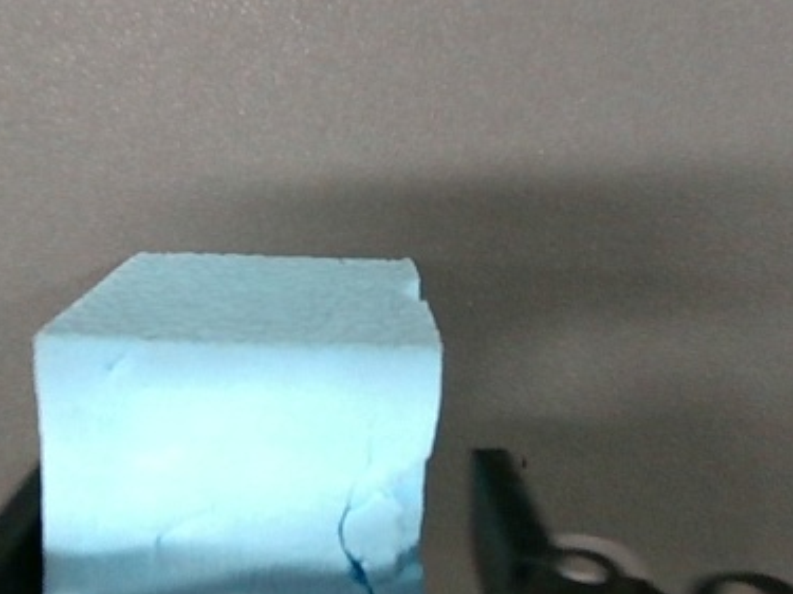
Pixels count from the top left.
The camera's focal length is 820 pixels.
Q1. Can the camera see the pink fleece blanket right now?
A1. no

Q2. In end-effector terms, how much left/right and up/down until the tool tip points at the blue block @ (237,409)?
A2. Approximately 0.1 inches to the left and 1.6 inches up.

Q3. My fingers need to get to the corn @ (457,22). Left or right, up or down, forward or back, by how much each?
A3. I don't see any corn in this image.

